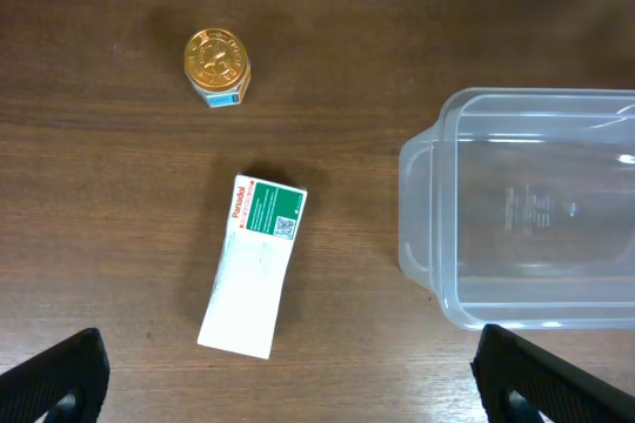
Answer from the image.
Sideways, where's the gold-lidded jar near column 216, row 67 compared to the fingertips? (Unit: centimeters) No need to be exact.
Left: 5 centimeters
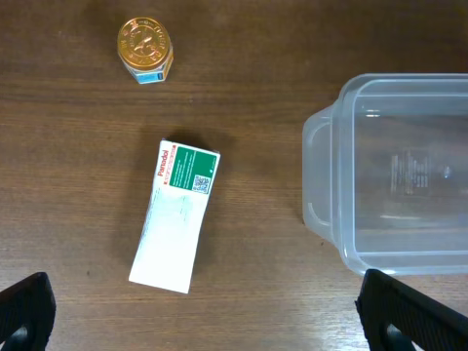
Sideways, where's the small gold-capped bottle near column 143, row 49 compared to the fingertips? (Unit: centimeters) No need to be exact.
Left: 5 centimeters
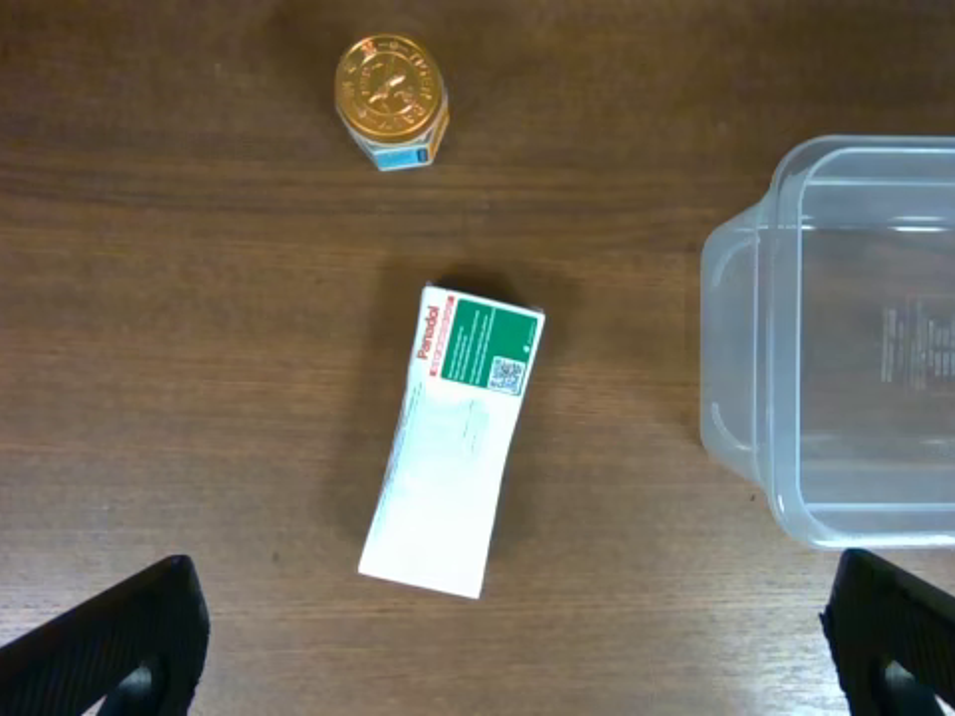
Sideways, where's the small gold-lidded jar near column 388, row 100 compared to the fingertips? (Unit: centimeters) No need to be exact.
Left: 5 centimeters
